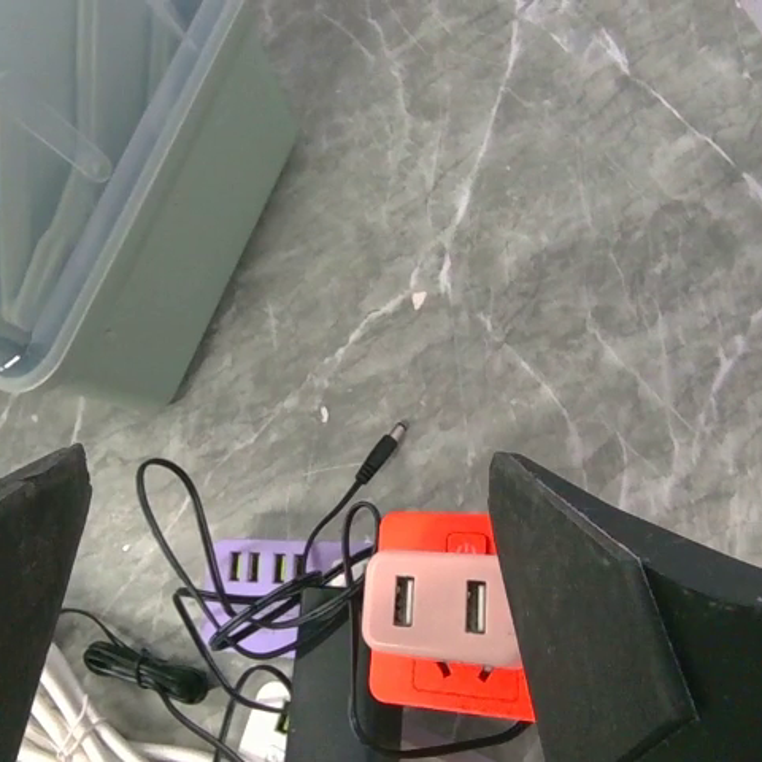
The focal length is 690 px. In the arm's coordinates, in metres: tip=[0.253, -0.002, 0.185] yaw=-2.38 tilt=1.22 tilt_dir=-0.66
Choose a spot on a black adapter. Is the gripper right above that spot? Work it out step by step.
Black adapter: at (324, 691)
Going straight down, the gripper lands at: (400, 513)
Offset right in the picture ≈ -0.033 m
Offset up in the picture ≈ -0.057 m
Picture right, in the arm's axes = (cos(yaw), sin(yaw)) = (cos(-2.38), sin(-2.38)) = (-0.724, -0.690)
Picture up, in the arm's axes = (-sin(yaw), cos(yaw)) = (0.690, -0.724)
Move = offset right × picture right + offset up × picture up = -0.033 × (-0.724, -0.690) + (-0.057) × (0.690, -0.724) = (-0.015, 0.064) m
Target = tip + move = (0.253, -0.002) + (-0.015, 0.064) = (0.238, 0.062) m
Distance to move = √((-0.015)² + 0.064²) = 0.066 m
Lined up (within 0.02 m)? 0.066 ≥ 0.02, so no
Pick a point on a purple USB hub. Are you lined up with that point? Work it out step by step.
Purple USB hub: at (257, 575)
Going straight down, the gripper lands at: (400, 513)
Offset right in the picture ≈ -0.083 m
Offset up in the picture ≈ -0.016 m
Picture right, in the arm's axes = (cos(yaw), sin(yaw)) = (cos(-2.38), sin(-2.38)) = (-0.724, -0.690)
Picture up, in the arm's axes = (-sin(yaw), cos(yaw)) = (0.690, -0.724)
Move = offset right × picture right + offset up × picture up = -0.083 × (-0.724, -0.690) + (-0.016) × (0.690, -0.724) = (0.049, 0.069) m
Target = tip + move = (0.253, -0.002) + (0.049, 0.069) = (0.302, 0.067) m
Distance to move = √(0.049² + 0.069²) = 0.085 m
Lined up (within 0.02 m)? 0.085 ≥ 0.02, so no
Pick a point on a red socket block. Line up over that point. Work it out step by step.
Red socket block: at (456, 675)
Going straight down, the gripper lands at: (400, 513)
Offset right in the picture ≈ 0.016 m
Offset up in the picture ≈ -0.048 m
Picture right, in the arm's axes = (cos(yaw), sin(yaw)) = (cos(-2.38), sin(-2.38)) = (-0.724, -0.690)
Picture up, in the arm's axes = (-sin(yaw), cos(yaw)) = (0.690, -0.724)
Move = offset right × picture right + offset up × picture up = 0.016 × (-0.724, -0.690) + (-0.048) × (0.690, -0.724) = (-0.045, 0.024) m
Target = tip + move = (0.253, -0.002) + (-0.045, 0.024) = (0.208, 0.022) m
Distance to move = √((-0.045)² + 0.024²) = 0.051 m
Lined up to begin with (within 0.02 m)? 0.051 ≥ 0.02, so no
